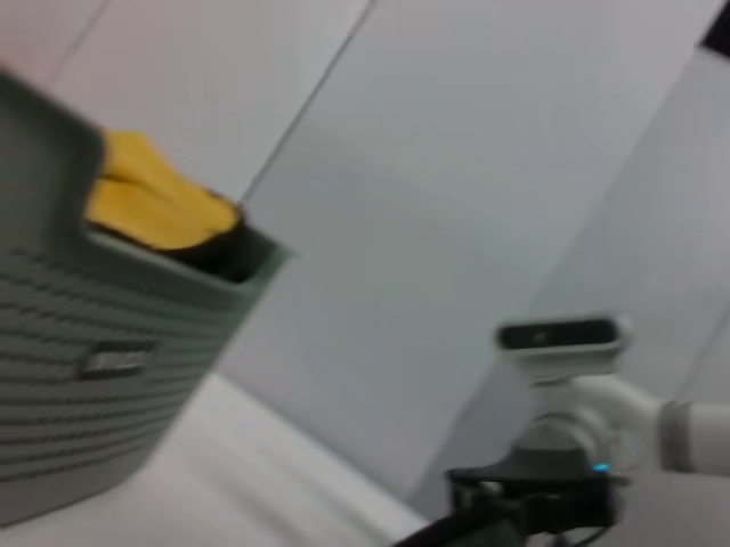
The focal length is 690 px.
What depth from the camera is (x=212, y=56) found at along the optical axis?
72.5 centimetres

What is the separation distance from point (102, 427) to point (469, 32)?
0.765 m

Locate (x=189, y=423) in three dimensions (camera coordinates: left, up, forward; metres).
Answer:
(0.145, -0.127, 0.603)

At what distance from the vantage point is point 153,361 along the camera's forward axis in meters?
0.369

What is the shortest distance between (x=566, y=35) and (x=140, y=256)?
0.805m

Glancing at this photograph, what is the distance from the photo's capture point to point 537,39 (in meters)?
0.937

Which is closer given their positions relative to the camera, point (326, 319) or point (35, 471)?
point (35, 471)

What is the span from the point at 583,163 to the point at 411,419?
40.7 cm

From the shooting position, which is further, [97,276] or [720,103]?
[720,103]

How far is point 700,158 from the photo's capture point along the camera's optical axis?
5.023 feet

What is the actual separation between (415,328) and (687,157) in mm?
955

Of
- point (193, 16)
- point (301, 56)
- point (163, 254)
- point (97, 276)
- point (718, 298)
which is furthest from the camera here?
point (718, 298)

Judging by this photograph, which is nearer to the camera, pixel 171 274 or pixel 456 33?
pixel 171 274

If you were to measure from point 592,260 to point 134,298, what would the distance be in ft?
4.490

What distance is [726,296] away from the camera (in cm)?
147.6

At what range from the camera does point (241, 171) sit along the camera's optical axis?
0.894 m

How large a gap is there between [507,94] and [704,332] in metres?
0.836

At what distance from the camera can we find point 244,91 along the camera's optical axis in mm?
808

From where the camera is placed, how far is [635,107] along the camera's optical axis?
0.925 m

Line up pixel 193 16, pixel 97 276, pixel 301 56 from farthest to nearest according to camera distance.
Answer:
pixel 301 56
pixel 193 16
pixel 97 276

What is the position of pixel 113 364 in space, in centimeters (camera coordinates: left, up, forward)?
(11.6, -4.2, 33.2)

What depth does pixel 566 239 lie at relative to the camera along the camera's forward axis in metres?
0.918

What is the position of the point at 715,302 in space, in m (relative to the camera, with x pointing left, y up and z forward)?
(-0.754, -0.054, 1.477)
